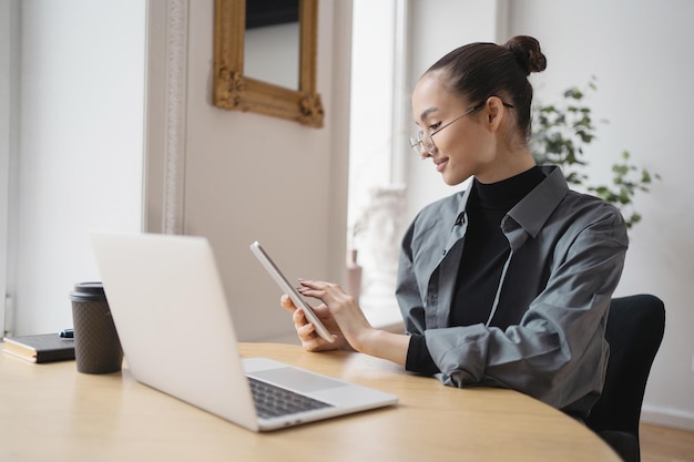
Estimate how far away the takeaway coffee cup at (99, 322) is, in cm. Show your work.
Opposite edges: (93, 281), (100, 374)
Real size ≈ 15.2 cm
Apparent size = √((100 - 93)² + (374 - 281)²) = 93 px
Focal length ≈ 700 px
Distance = focal length · real size / apparent size = 700 · 15.2 / 93 = 114.4 cm
